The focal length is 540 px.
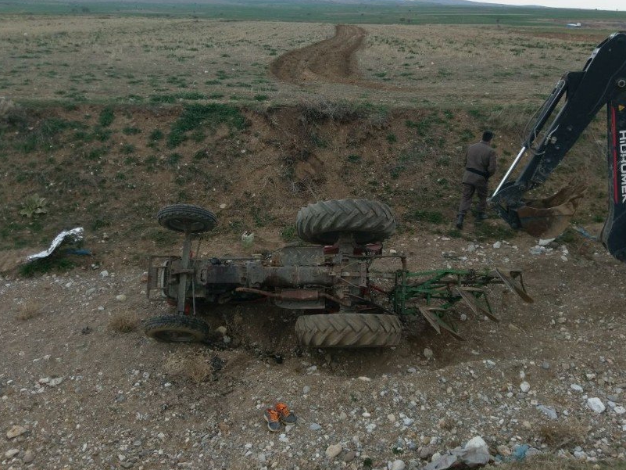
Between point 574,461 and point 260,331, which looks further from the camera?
point 260,331

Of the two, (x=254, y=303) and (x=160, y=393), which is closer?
(x=160, y=393)

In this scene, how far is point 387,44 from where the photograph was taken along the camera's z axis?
109 feet

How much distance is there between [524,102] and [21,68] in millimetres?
17316

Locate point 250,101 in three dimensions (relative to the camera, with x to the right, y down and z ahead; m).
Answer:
(-1.61, -3.45, 13.72)

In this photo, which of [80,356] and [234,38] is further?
[234,38]

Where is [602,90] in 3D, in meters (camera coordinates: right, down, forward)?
(3.94, -1.97, 7.14)

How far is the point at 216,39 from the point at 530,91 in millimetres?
22663

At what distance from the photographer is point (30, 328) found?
749 centimetres

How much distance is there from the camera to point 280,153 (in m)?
12.0

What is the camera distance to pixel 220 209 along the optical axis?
10832 millimetres

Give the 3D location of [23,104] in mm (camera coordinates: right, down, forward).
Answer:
(-6843, -3096, 12716)

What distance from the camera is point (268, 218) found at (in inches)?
421

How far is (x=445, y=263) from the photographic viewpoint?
9.24 m

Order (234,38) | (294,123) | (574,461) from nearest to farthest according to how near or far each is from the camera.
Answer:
(574,461) → (294,123) → (234,38)

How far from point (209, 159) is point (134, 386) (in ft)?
21.4

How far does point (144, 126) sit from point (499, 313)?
8943mm

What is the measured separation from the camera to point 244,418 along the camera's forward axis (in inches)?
223

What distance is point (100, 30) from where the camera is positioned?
36940 mm

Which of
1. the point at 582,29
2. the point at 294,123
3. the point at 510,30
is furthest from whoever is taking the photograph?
the point at 582,29

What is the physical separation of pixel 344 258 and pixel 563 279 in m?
4.13

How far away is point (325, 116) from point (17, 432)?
9.25 meters

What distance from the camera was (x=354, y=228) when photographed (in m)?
6.73
